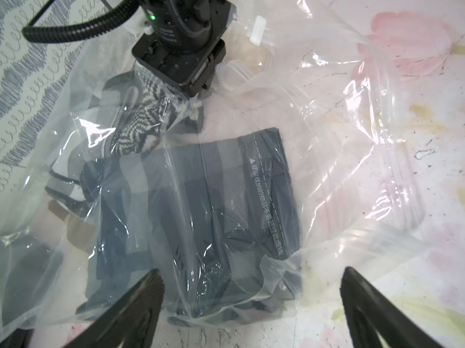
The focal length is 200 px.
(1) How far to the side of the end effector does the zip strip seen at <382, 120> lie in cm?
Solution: right 15.2
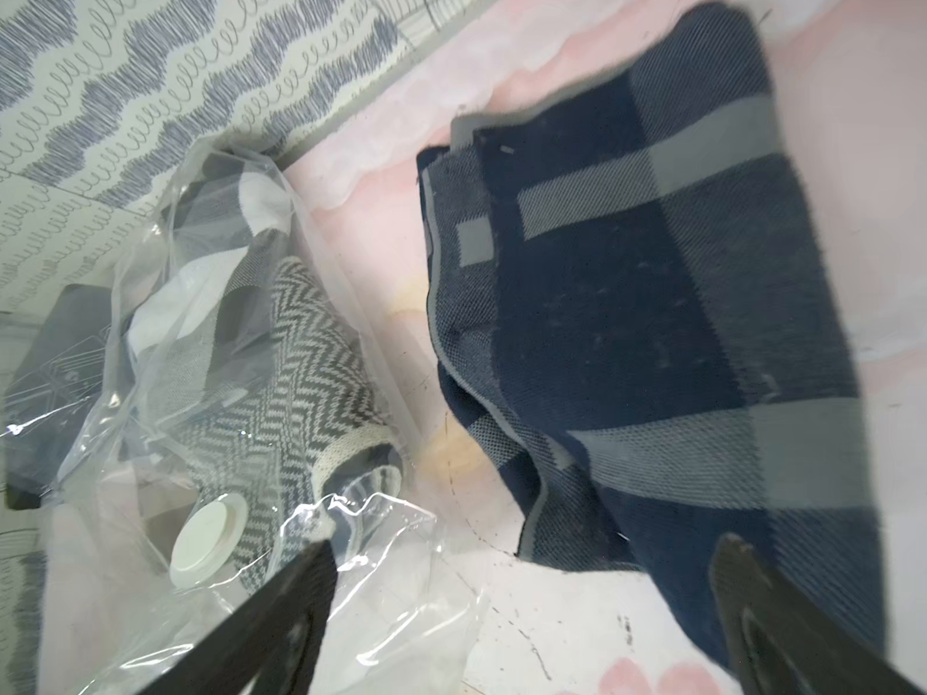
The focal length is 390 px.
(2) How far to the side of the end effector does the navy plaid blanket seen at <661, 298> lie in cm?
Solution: right 6.8
